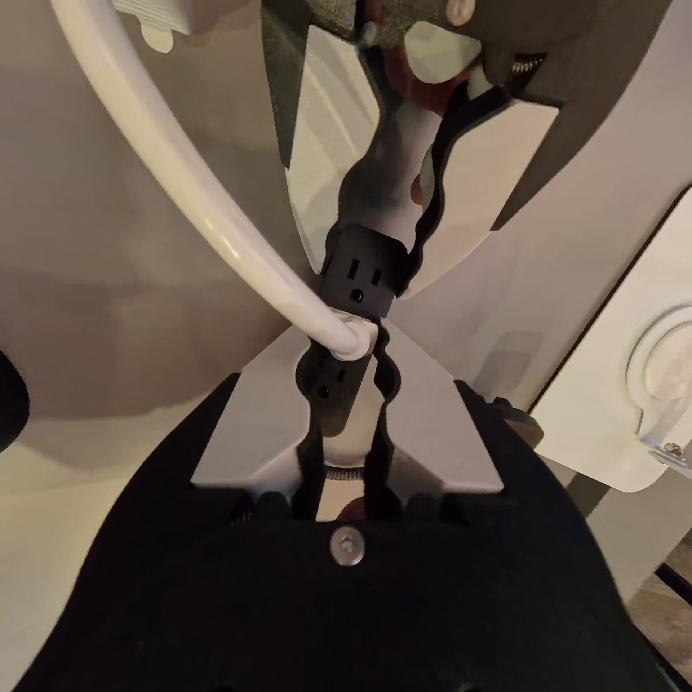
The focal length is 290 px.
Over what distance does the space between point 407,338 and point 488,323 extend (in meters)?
0.114

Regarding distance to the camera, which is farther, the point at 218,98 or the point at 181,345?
the point at 181,345

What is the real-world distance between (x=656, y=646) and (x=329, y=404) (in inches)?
126.94

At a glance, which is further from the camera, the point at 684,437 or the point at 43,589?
the point at 684,437

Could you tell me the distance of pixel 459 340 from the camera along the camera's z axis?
0.652 ft

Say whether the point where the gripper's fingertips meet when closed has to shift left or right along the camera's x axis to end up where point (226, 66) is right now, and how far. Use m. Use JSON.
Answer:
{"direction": "left", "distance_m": 0.057}

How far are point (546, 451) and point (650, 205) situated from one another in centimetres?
18.8

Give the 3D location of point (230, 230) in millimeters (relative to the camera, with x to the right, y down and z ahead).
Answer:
(-21, -21, 53)

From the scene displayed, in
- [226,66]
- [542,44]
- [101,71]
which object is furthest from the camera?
[226,66]

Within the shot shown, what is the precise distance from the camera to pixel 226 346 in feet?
0.573

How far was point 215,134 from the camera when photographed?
0.473ft

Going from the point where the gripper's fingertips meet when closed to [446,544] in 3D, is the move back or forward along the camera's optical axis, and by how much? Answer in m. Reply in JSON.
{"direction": "back", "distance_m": 0.103}

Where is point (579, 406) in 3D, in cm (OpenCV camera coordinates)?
(18.2, 4.8, 22.7)

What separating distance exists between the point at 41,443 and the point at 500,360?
0.297 meters

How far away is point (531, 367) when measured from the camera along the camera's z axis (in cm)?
21.4

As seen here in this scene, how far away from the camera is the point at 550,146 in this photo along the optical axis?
9.0 centimetres

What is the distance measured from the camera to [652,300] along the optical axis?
210 millimetres

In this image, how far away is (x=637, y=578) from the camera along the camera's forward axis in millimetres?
311

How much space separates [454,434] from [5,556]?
0.295m

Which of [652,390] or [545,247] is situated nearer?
[545,247]

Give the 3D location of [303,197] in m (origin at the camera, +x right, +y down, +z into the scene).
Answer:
(-0.017, -0.060, 0.116)

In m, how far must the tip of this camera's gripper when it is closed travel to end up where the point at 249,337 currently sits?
0.064

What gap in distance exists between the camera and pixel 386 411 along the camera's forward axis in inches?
3.20

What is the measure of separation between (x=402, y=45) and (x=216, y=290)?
0.449ft

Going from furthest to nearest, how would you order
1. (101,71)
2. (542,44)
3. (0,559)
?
(0,559) → (542,44) → (101,71)

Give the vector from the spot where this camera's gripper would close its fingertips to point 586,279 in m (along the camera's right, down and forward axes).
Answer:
(0.166, -0.032, 0.048)

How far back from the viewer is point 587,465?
0.809 ft
